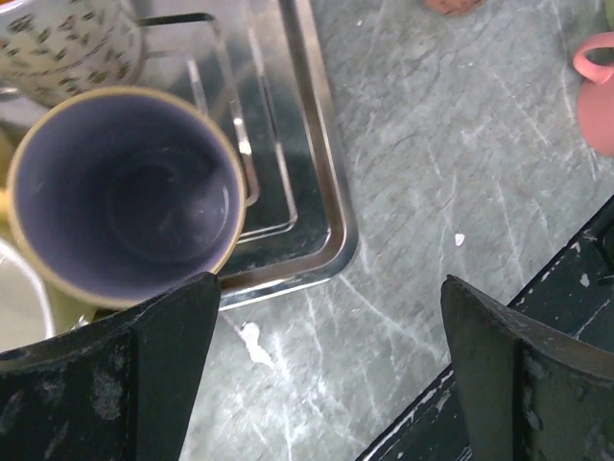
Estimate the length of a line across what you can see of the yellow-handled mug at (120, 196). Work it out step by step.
Real span ~ 8.5 cm
Opposite edges: (21, 249), (227, 141)
Apparent span = sqrt((227 - 21)**2 + (249 - 141)**2) = 233 px
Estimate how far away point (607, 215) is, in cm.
37.1
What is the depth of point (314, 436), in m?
0.305
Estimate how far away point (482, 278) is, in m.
0.340
